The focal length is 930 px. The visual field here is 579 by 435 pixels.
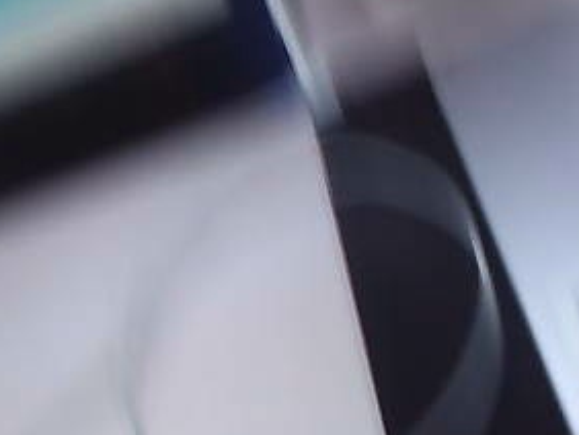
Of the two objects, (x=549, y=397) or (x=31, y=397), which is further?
(x=31, y=397)

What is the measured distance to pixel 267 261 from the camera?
0.389 metres

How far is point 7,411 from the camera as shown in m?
0.391

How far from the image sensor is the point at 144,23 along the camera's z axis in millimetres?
427

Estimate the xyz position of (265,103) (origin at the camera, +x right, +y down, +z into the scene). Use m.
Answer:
(-0.011, -0.052, 0.431)

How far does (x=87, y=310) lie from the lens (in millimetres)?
409

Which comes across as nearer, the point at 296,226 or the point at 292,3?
the point at 296,226

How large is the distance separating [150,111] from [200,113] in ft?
0.077

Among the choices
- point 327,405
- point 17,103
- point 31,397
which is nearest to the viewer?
point 327,405

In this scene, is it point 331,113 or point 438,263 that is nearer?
point 438,263

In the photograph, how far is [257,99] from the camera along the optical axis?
43.0 cm

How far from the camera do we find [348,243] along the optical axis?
1.239 ft

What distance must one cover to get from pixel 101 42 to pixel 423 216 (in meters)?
0.173

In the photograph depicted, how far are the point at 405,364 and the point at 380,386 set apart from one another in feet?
0.039

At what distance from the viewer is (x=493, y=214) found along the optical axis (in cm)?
33.8

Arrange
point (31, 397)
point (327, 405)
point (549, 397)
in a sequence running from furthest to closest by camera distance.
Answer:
point (31, 397), point (327, 405), point (549, 397)

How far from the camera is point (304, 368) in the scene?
35.3 cm

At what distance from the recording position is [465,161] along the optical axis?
0.356 meters

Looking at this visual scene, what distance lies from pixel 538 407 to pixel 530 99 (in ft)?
0.384

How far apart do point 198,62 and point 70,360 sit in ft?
0.475

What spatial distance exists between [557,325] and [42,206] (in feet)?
0.863

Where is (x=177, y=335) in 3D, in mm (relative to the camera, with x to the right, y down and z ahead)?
(-46, 49, 383)

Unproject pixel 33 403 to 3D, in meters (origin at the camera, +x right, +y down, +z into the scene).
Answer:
(-0.109, 0.080, 0.389)
